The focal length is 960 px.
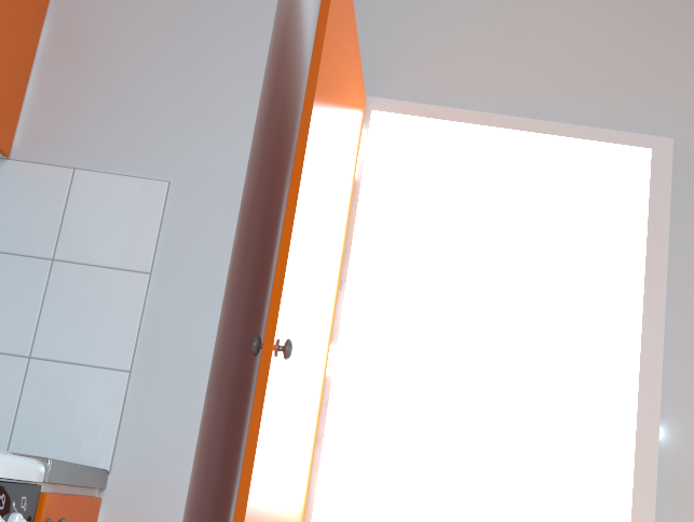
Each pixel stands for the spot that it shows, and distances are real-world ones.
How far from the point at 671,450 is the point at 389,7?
5.14 ft

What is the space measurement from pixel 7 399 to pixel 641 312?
1.75 meters

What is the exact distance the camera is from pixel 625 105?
2910mm

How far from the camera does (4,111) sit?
71.1 inches

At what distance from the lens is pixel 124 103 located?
75.0 inches

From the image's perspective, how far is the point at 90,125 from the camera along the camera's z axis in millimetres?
1892

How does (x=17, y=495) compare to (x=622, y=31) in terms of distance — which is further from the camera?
(x=622, y=31)

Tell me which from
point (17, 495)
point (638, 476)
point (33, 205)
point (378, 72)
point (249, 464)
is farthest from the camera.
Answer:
point (378, 72)

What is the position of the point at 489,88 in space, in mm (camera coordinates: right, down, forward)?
(438, -531, 2920)

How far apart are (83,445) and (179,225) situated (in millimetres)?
440

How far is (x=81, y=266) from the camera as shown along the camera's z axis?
71.4 inches

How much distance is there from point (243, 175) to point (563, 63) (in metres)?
1.46

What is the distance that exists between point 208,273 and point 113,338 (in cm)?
21

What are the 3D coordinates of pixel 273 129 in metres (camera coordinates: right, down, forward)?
(-0.17, -0.30, 2.21)

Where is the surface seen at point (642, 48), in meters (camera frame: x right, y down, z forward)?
(0.93, -0.67, 2.96)

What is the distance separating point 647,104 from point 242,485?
186 centimetres

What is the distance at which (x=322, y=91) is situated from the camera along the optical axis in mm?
1982

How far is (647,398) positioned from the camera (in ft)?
8.70

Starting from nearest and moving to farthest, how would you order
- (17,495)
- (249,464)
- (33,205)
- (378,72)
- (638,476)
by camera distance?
(17,495) → (249,464) → (33,205) → (638,476) → (378,72)

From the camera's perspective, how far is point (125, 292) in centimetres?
180

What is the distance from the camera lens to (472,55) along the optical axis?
2.95 metres

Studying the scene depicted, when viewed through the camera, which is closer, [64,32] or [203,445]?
[203,445]

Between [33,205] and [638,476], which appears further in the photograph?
[638,476]
